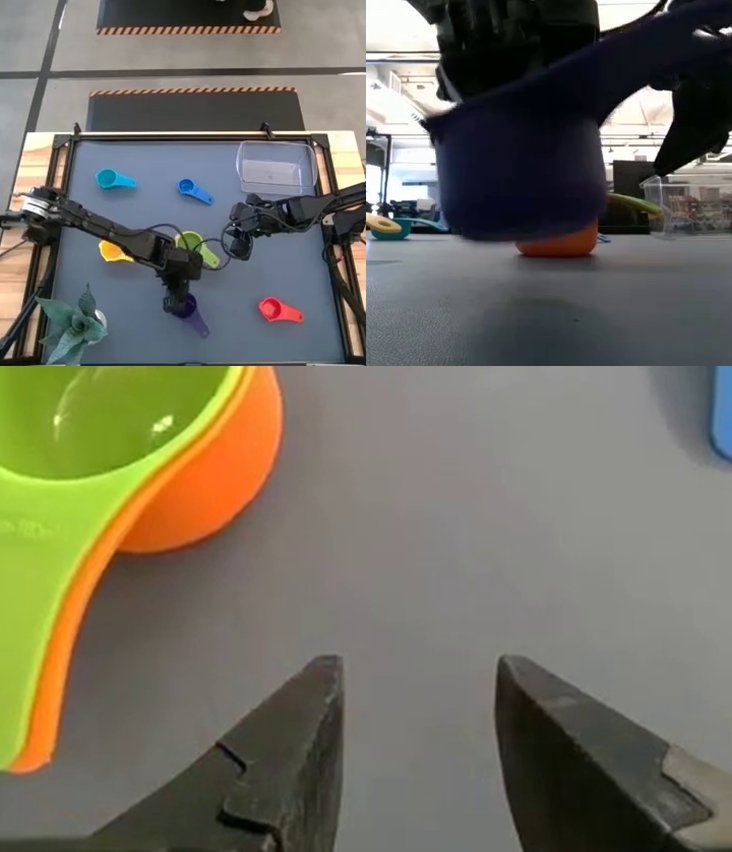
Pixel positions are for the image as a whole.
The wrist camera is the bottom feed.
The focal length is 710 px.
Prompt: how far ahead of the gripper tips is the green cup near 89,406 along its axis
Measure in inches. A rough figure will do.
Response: Still 5 inches.

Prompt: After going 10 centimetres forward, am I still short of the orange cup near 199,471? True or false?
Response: false

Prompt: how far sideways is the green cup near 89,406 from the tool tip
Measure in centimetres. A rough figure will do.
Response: It's 9 centimetres left.

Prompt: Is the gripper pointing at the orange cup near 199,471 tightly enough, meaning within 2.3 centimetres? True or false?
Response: false

